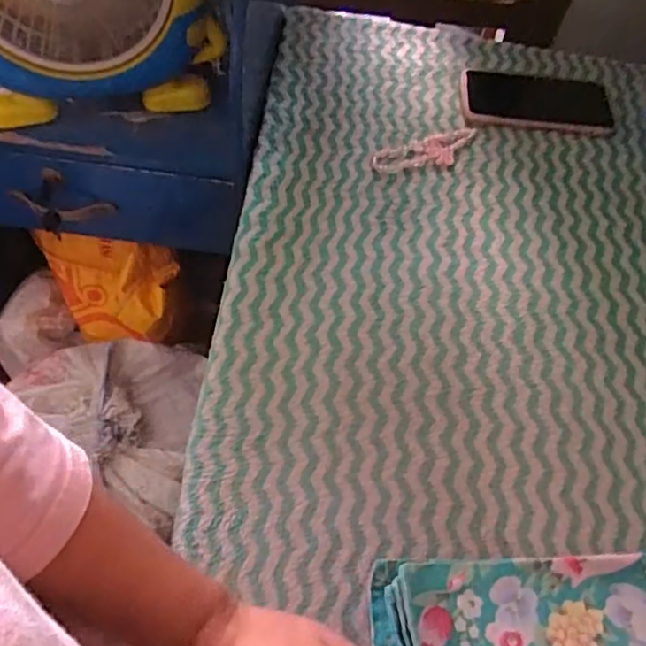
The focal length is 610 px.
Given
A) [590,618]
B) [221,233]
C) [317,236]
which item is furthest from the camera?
[221,233]

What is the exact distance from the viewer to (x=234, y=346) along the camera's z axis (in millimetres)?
527

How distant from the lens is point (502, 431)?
19.31 inches

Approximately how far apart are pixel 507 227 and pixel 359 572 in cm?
34.9

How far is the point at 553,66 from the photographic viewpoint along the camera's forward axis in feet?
2.356

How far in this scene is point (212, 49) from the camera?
0.627 m

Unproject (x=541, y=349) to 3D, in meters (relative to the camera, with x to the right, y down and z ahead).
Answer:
(0.188, 0.023, 0.529)

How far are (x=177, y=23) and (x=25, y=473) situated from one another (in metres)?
0.452

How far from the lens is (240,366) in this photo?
0.516 m

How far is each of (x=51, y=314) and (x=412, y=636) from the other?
0.708 metres

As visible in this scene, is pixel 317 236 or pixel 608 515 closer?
pixel 608 515

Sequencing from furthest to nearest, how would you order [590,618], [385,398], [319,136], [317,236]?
[319,136]
[317,236]
[385,398]
[590,618]

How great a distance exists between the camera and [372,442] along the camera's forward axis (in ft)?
1.590

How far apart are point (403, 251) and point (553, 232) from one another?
151 millimetres

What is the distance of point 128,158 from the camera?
0.631m

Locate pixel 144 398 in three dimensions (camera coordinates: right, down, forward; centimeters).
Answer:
(-23.2, 9.8, 79.9)

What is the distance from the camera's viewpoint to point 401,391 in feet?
1.660

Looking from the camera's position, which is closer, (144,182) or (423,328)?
(423,328)

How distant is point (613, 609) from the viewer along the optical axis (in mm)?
422

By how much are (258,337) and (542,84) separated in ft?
1.481

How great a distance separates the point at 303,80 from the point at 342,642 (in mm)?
554

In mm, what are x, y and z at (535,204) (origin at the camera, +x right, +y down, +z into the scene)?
(213, -118, 614)

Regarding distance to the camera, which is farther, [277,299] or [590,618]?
[277,299]
